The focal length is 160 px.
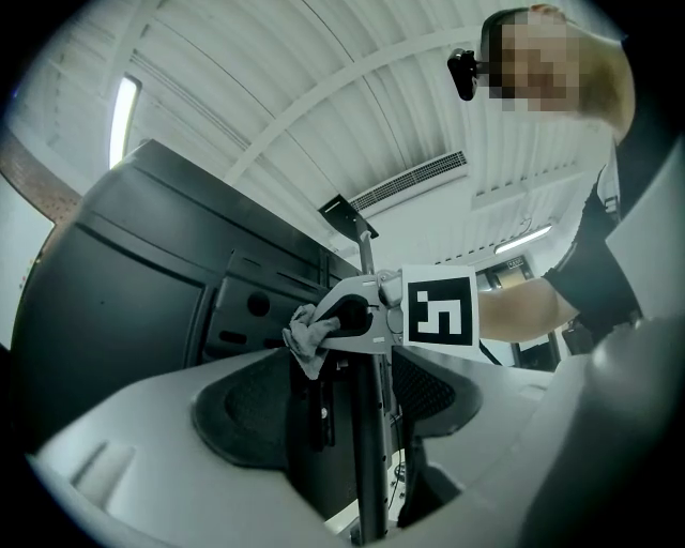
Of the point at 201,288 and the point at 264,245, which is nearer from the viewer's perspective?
the point at 201,288

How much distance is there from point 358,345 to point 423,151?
1.801 meters

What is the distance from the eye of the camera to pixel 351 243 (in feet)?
6.385

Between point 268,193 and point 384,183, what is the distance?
4.010 ft

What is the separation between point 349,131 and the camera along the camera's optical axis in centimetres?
111.1

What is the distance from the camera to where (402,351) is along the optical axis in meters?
0.078

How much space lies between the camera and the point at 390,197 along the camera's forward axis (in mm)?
1384

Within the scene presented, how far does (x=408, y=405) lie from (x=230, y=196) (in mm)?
438

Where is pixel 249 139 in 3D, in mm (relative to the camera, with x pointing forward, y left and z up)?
(1075, 804, 1152)

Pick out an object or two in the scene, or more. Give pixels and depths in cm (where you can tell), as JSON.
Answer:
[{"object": "cloth", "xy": [305, 337], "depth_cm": 17.7}, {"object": "pole", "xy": [369, 451]}]

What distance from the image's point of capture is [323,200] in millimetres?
1737

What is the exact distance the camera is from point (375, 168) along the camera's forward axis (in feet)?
4.680

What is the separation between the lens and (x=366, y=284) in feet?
0.619

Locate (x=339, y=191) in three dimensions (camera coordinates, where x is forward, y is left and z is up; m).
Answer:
(1.644, 0.019, 0.862)

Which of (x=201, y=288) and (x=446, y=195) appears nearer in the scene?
(x=201, y=288)

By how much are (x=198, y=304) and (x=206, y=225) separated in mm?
143

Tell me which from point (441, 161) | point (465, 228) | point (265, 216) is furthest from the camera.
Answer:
point (465, 228)

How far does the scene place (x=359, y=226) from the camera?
524 millimetres
